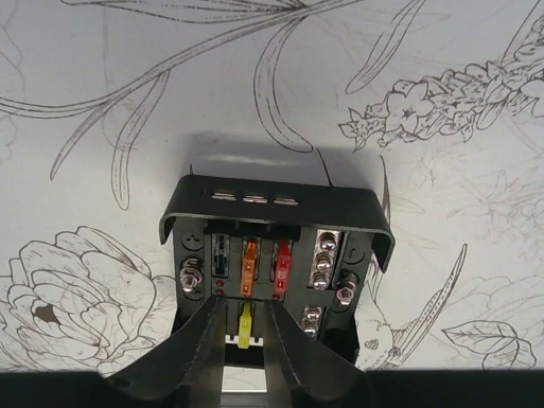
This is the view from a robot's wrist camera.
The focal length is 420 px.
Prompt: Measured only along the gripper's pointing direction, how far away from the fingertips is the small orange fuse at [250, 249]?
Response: Roughly 2.6 centimeters ahead of the tips.

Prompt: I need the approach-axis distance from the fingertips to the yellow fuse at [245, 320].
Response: 1.5 centimeters more.

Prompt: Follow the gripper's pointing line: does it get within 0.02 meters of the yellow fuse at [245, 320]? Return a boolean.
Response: false

